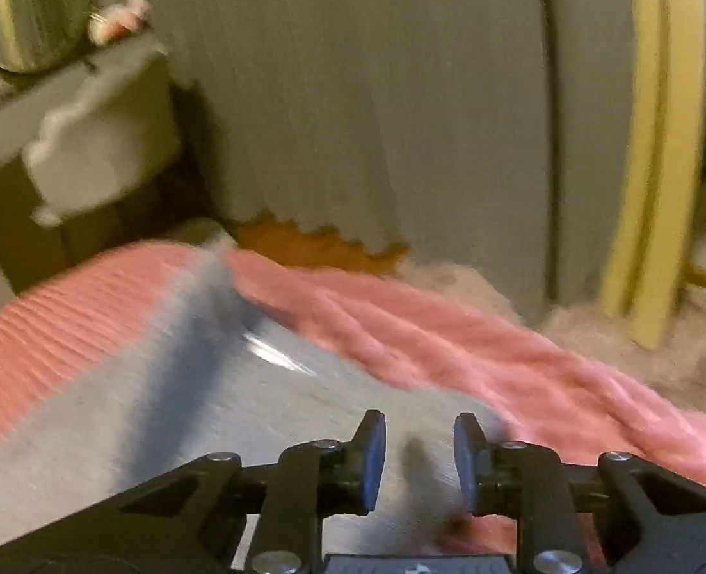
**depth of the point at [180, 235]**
152.1 centimeters

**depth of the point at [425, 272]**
105.6 centimeters

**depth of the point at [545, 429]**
18.6 centimeters

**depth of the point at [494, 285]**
94.3 centimeters

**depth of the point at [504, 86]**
65.6 centimeters

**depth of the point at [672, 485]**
6.4 centimeters

